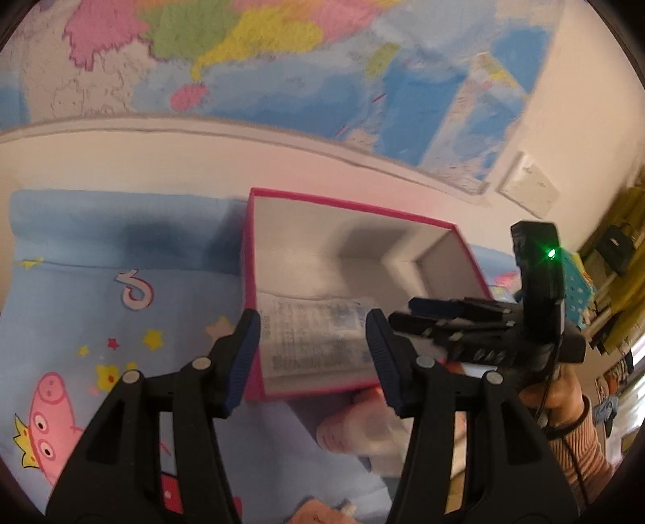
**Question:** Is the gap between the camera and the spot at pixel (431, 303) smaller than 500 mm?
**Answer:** yes

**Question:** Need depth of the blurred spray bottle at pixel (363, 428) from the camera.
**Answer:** 133 mm

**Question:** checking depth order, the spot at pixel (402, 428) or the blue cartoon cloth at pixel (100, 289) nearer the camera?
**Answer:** the spot at pixel (402, 428)

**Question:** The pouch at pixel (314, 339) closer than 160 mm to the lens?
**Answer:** no

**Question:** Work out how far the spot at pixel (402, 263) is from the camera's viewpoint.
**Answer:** 361 mm

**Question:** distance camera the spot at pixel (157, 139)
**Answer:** 189 mm

